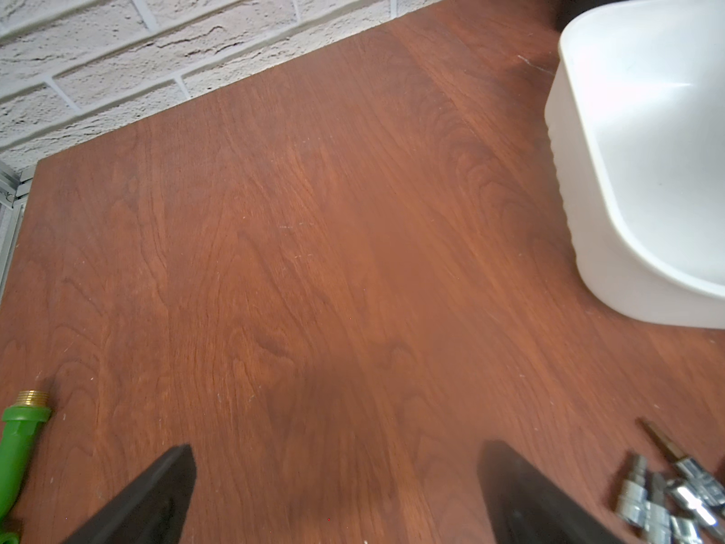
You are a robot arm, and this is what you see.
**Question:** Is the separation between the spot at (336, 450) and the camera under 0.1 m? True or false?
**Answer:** False

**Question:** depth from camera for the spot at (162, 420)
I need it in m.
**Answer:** 0.219

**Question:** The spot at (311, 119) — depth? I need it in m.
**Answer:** 0.356

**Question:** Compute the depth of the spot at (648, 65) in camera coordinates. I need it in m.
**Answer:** 0.304

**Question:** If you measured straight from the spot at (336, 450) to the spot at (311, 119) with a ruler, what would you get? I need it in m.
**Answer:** 0.322

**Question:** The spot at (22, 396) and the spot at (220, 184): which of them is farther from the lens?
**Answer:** spot at (220, 184)

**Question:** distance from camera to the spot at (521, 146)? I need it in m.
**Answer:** 0.299

